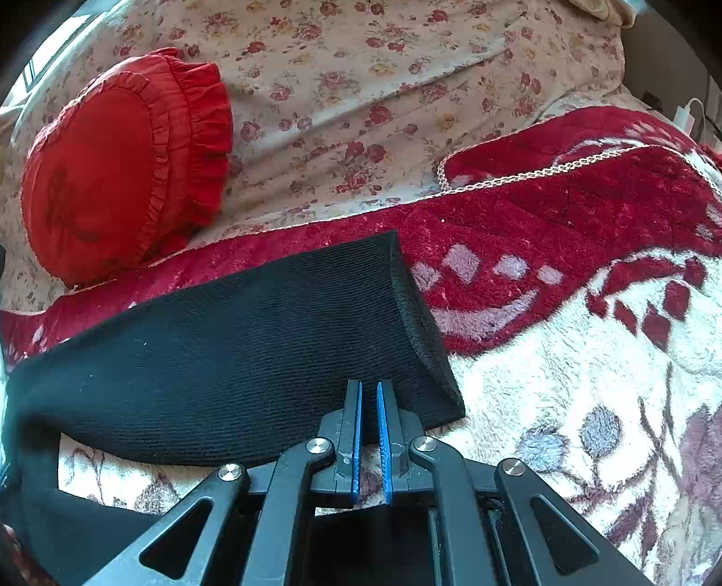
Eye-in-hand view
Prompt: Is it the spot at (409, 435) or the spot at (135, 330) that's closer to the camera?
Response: the spot at (409, 435)

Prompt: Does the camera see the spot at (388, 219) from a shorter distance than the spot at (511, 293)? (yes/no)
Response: no

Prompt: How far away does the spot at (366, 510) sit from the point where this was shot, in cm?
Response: 8.4 cm

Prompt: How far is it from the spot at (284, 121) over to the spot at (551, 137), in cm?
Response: 30.4 cm

